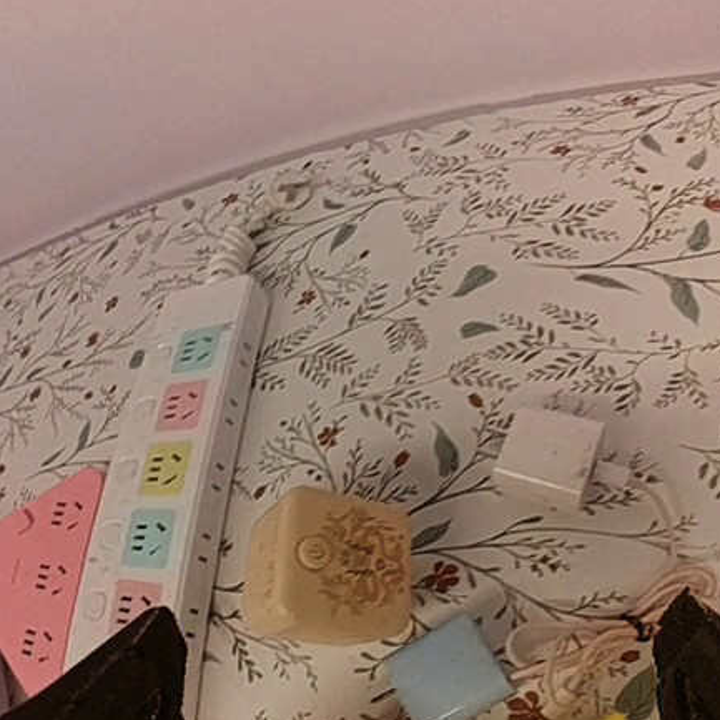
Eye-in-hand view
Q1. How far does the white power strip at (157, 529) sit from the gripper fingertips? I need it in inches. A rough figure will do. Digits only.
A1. 9

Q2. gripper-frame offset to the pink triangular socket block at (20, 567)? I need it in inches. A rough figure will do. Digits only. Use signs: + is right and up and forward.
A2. [-10, -6, 5]

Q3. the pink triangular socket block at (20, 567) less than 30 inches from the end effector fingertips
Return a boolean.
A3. true

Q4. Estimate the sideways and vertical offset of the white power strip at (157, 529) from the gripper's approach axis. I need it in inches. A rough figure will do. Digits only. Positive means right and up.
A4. [-5, -5]

